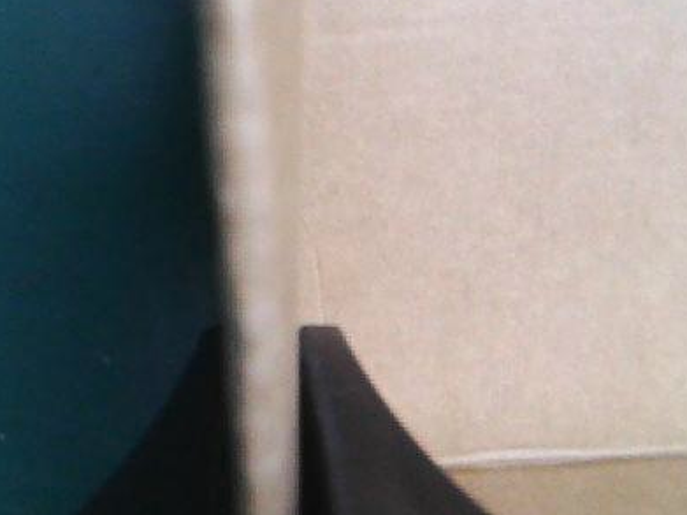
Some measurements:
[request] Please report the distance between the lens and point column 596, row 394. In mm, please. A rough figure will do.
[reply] 171
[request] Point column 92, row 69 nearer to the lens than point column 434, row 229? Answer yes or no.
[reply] Yes.
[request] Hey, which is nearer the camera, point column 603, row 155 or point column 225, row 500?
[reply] point column 225, row 500
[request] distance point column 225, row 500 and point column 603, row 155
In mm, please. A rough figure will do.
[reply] 111
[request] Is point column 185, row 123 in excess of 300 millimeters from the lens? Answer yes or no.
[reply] No.
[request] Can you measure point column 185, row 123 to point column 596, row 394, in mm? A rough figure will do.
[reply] 91
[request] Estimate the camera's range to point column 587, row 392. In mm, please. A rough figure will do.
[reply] 171
